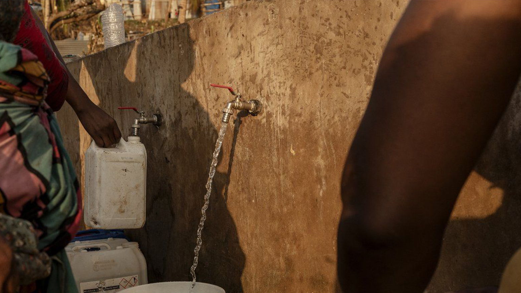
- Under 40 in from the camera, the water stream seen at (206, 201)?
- No.
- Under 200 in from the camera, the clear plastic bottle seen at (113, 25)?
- Yes.
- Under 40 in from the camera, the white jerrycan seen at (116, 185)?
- No.
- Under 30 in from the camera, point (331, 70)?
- No.
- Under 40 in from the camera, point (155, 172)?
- No.
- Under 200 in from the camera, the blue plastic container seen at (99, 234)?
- Yes.
